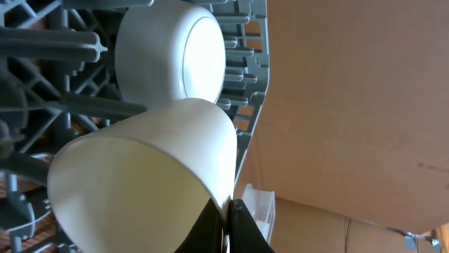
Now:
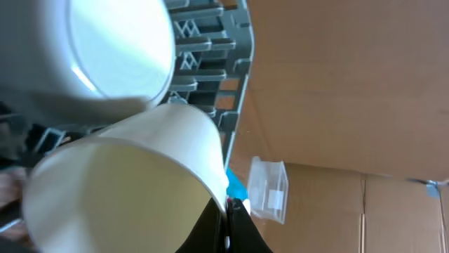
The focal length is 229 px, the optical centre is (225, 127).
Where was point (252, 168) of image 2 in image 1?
[244, 195]
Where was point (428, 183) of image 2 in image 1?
[407, 234]
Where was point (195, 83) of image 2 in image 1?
[229, 104]
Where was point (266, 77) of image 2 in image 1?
[270, 111]
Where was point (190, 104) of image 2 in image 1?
hidden
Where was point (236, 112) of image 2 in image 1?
[250, 134]
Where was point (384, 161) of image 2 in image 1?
[367, 206]
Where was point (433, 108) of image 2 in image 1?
[412, 160]
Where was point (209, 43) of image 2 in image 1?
[242, 76]
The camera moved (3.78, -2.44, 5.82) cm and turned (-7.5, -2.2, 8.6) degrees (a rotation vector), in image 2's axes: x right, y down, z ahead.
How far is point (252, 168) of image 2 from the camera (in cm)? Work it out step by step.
In image 1: (244, 195)
Lens distortion: small
Corrected for the turn = (244, 195) rotated by (7.5, 2.2, -8.6) degrees = (260, 160)
Shift in x = 260 − 252 = 8 px, too small to triangulate
Depth ≈ 80.9 cm
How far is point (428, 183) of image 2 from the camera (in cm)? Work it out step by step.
In image 1: (407, 234)
Lens distortion: small
Corrected for the turn = (407, 234) rotated by (7.5, 2.2, -8.6) degrees = (425, 174)
Shift in y = 174 − 183 = -9 px, too small to triangulate
Depth ≈ 108.0 cm
